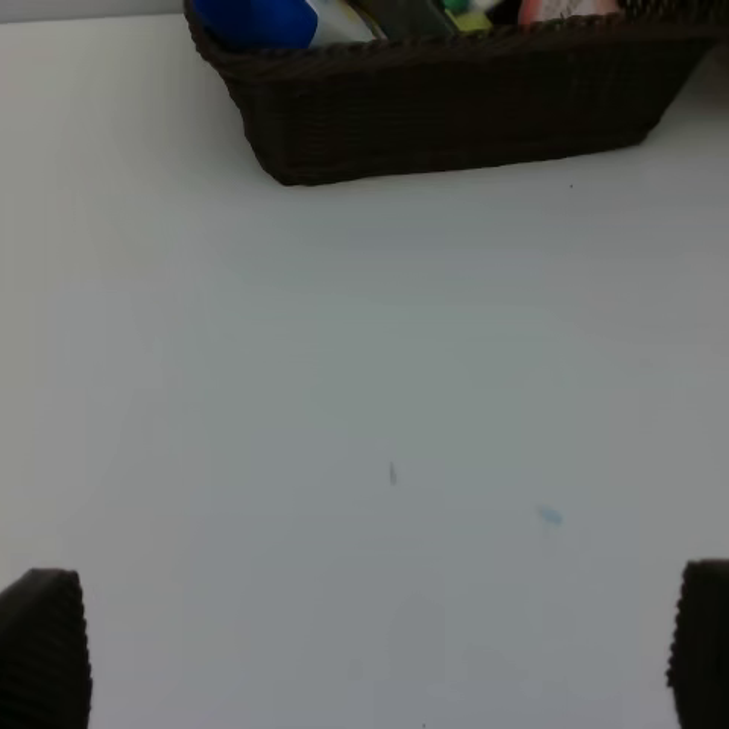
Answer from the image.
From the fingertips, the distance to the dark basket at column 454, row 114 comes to 0.423 meters.
